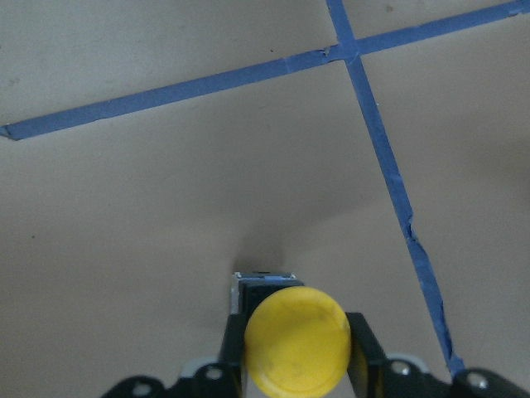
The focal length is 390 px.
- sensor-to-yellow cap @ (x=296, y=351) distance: 13 cm
